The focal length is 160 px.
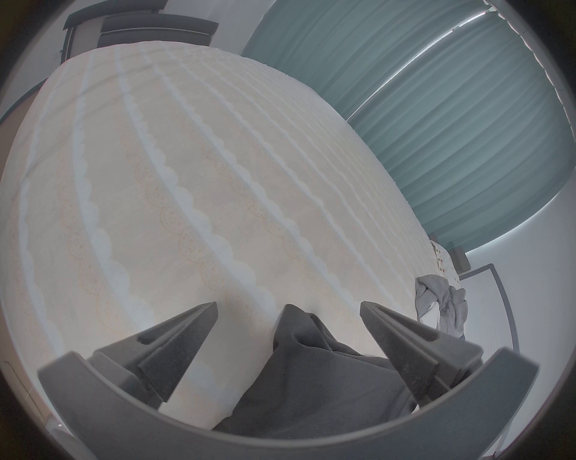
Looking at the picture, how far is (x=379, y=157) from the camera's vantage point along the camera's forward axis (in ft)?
3.823

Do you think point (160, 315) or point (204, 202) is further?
point (204, 202)

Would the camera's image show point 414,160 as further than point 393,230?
Yes

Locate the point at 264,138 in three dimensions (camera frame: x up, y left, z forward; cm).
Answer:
(14.7, 3.7, 22.8)

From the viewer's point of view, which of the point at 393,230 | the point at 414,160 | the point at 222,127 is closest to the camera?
the point at 222,127

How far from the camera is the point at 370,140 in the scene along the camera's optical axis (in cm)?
113.8

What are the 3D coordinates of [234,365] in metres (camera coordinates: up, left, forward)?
(-0.099, 0.038, 0.088)

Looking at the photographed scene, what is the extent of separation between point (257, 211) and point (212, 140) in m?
0.113

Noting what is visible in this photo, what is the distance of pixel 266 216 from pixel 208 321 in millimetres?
113

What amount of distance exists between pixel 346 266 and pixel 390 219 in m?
0.337

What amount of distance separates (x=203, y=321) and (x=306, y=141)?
1.157 feet

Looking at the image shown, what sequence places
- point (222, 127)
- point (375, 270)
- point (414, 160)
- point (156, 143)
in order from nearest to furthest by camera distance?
point (156, 143) < point (222, 127) < point (375, 270) < point (414, 160)

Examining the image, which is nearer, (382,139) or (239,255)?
(239,255)

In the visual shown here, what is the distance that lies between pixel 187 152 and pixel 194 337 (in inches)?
6.73

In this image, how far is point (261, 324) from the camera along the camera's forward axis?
0.374 ft

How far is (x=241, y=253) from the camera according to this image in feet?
0.434

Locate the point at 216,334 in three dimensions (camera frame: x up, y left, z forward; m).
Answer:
(-0.075, 0.050, 0.093)

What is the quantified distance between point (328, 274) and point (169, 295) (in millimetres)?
161

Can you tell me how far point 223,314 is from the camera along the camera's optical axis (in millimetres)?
103

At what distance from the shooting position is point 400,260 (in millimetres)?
342

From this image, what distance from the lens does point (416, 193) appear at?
1.110 m

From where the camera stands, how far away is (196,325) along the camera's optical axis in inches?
2.54

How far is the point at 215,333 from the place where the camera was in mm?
93
